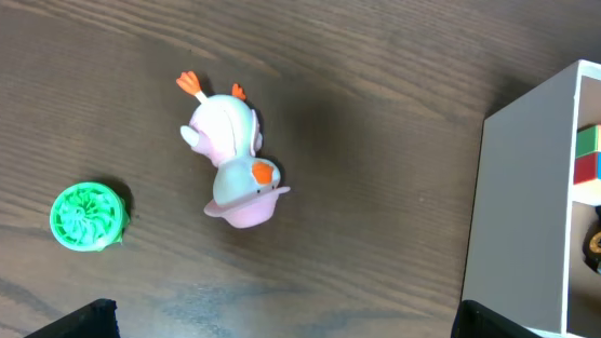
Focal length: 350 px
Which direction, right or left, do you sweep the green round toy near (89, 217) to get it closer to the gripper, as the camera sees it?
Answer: right
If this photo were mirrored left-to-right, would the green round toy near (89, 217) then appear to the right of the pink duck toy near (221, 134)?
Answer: yes
